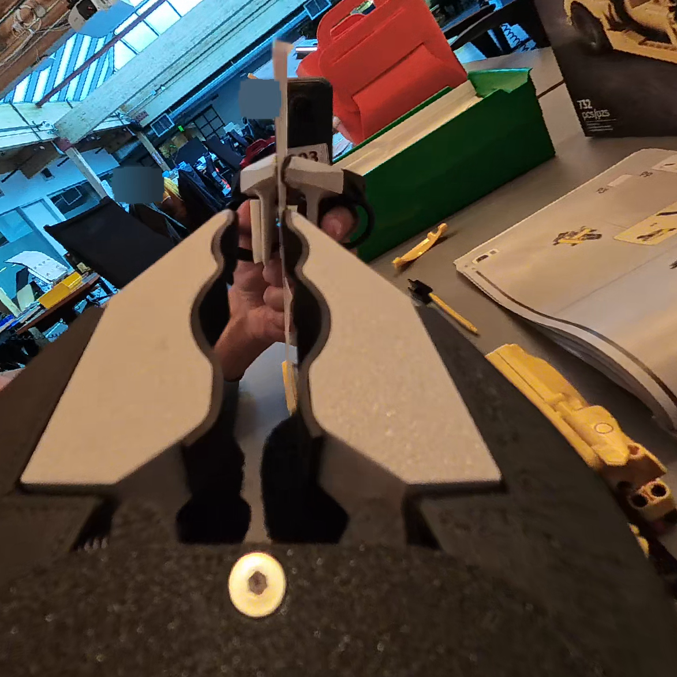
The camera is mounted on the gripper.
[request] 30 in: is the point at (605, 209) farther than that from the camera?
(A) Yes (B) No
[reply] B
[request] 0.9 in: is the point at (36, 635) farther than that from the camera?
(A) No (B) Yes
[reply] B
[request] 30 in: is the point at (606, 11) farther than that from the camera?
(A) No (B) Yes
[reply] A
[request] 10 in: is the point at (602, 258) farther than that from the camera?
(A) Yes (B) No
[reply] A
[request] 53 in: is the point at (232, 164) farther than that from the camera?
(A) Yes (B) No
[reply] A
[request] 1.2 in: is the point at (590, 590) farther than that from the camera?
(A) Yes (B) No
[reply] A
